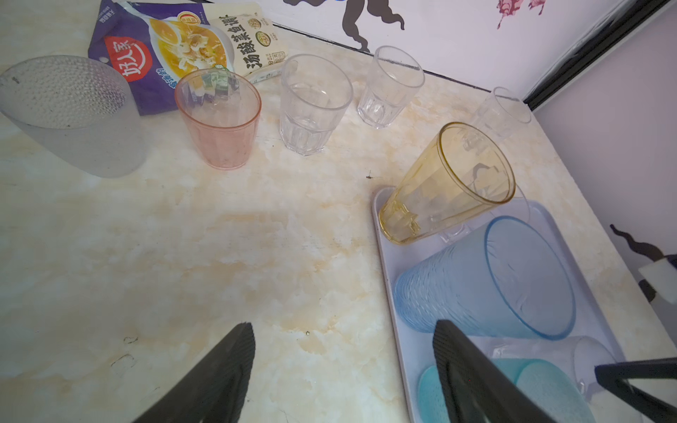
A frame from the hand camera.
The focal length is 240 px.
which of the surface at column 529, row 243 and the surface at column 387, row 250 does the camera see from farther away
=> surface at column 387, row 250
how far away is the surface at column 592, row 277 from the camera in this shot
In centimeters, please. Just the number.
=> 43.1
How far away from the viewer does the surface at column 84, row 377 sit (centimeters)? Just the number.
=> 17.1
the depth at the surface at column 445, row 101 (centimeters)? Just the number.
=> 52.4
How far is the surface at column 69, row 240 from me, looking through this camera (centimeters)? Just the number.
=> 20.1
